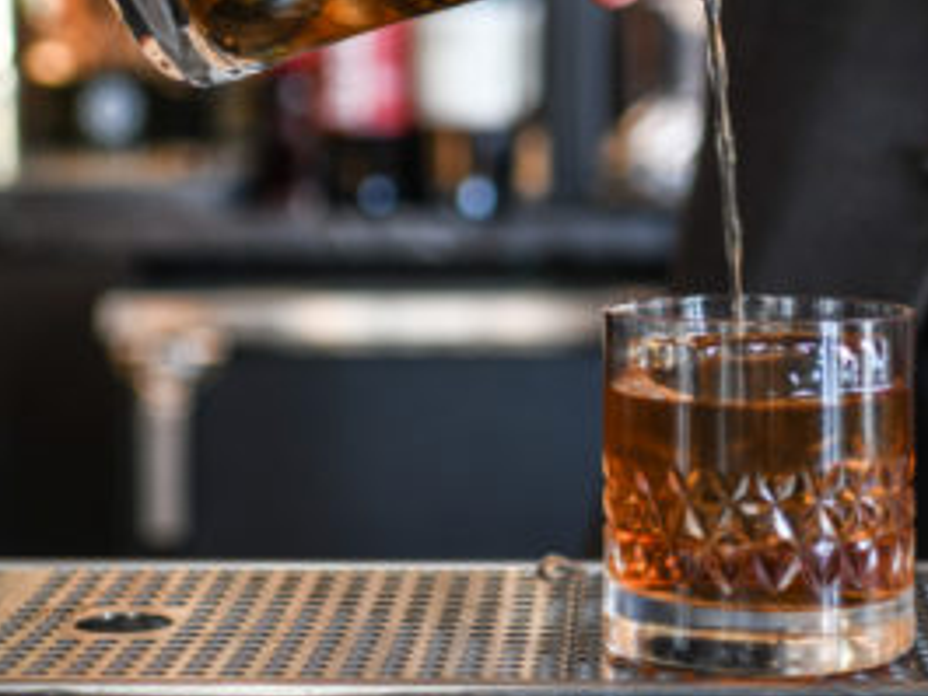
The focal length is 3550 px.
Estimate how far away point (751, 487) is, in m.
0.908
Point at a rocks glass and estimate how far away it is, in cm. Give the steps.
Pixel: (761, 484)
Opposite edges: (758, 295), (765, 673)
Apparent size = √((765 − 758)² + (673 − 295)²) = 378 px
Actual size ≈ 9.8 cm
Depth = focal length × actual size ÷ apparent size = 3550 × 9.8 ÷ 378 = 92.0 cm
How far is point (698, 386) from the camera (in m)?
0.916
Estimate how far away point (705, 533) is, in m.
0.915
